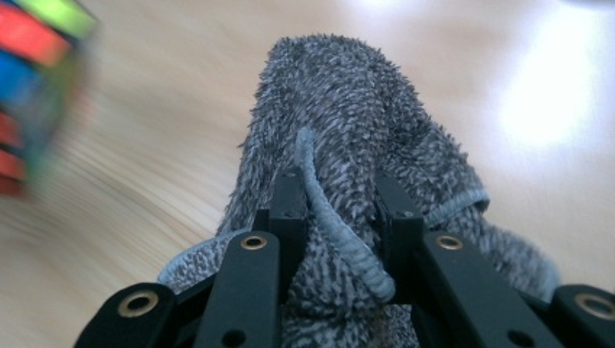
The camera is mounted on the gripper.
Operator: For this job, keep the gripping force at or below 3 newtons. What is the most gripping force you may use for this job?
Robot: 3 newtons
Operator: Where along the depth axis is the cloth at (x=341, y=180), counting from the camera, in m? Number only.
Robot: 0.086
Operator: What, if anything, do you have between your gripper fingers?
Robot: I have a fuzzy grey cloth with light blue-grey edging between my fingers.
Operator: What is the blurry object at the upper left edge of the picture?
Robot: A colourful puzzle cube
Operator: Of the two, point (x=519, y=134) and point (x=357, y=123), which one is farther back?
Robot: point (x=519, y=134)
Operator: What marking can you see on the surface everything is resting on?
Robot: It has a pale wood-grain pattern.
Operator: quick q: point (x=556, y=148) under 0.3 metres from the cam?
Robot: yes
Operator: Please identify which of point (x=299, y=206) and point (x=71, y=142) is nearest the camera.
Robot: point (x=299, y=206)
